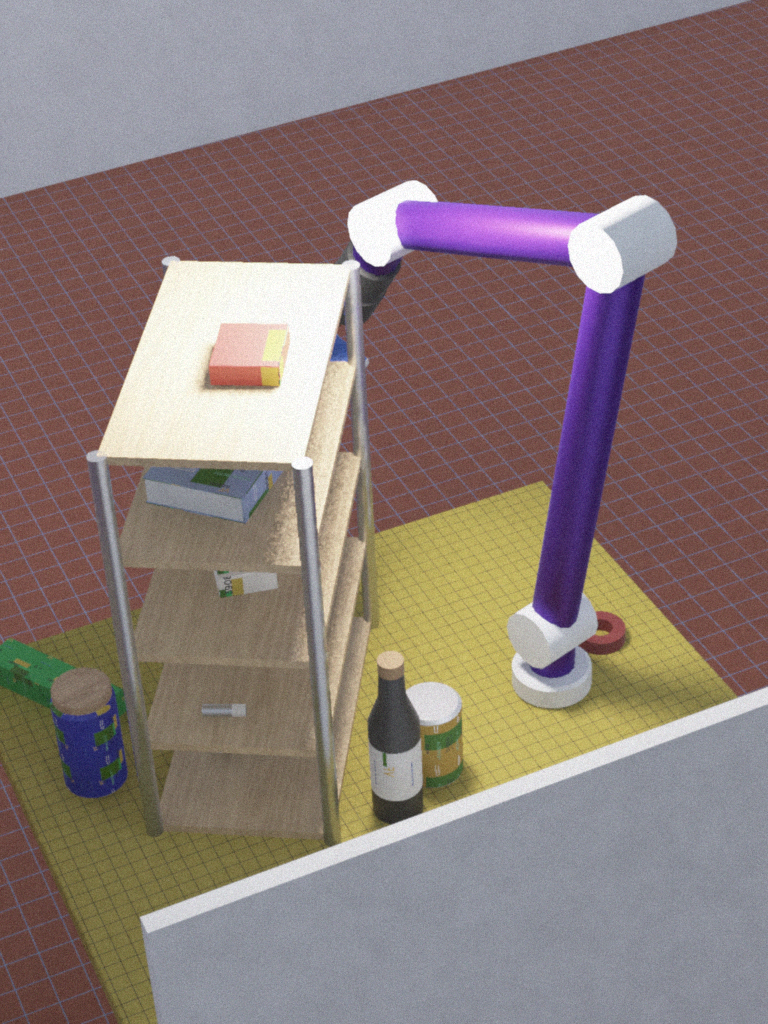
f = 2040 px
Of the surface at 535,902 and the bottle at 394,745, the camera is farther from the bottle at 394,745.
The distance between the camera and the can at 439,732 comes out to 2.37 m.
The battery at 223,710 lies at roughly 2.32 m from the camera.
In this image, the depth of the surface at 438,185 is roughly 5.05 m.
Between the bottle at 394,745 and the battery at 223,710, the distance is 0.20 m.
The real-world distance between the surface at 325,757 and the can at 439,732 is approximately 0.16 m.
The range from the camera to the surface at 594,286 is 2.10 m.
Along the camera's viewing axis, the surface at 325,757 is 2.27 m out.
